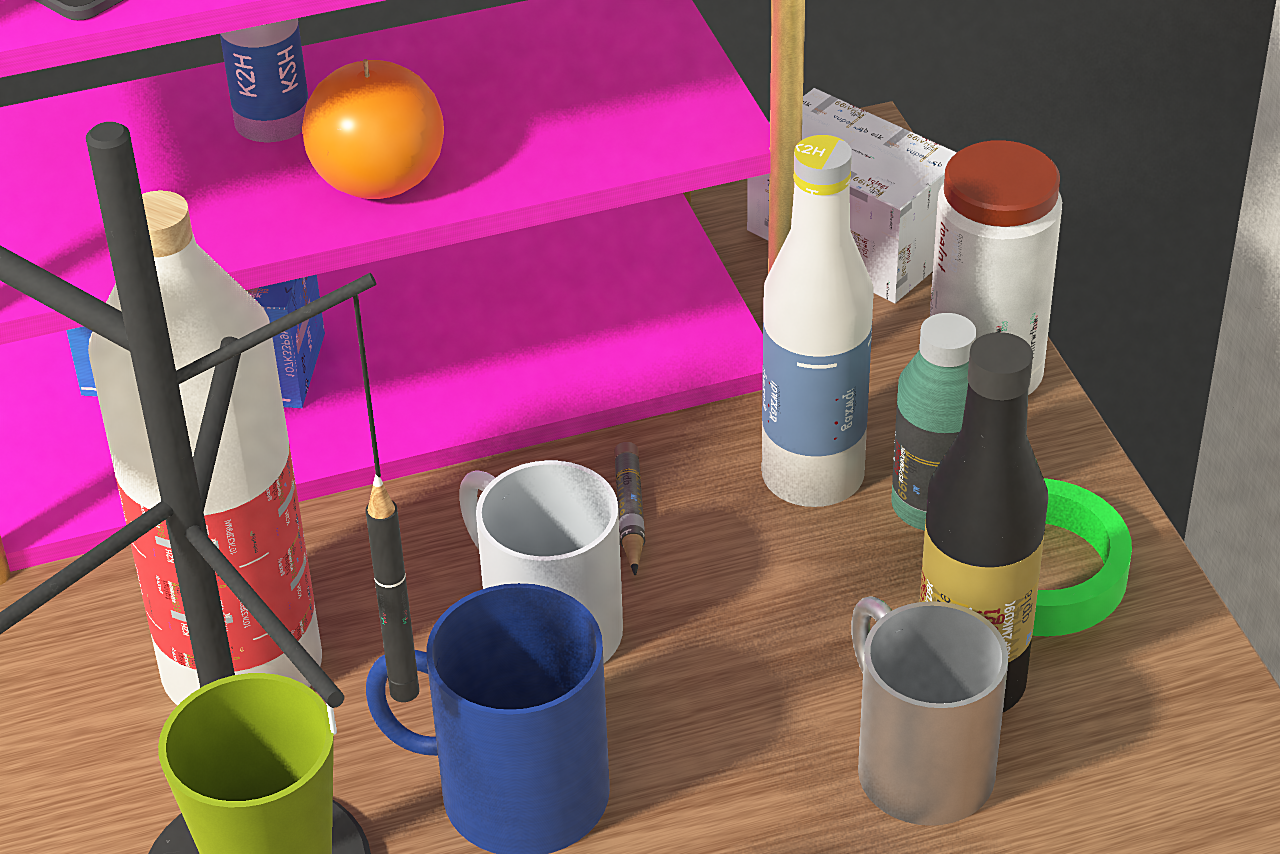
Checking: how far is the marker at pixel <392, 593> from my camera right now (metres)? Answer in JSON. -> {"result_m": 1.17}
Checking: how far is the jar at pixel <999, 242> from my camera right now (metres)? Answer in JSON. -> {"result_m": 1.45}
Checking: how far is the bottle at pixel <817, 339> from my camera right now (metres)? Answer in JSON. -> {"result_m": 1.40}
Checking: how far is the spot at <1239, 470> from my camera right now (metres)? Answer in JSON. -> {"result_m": 2.07}
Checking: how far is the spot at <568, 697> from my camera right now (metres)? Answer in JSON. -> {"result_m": 1.24}
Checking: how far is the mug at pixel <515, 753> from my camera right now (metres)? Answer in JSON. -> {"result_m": 1.25}
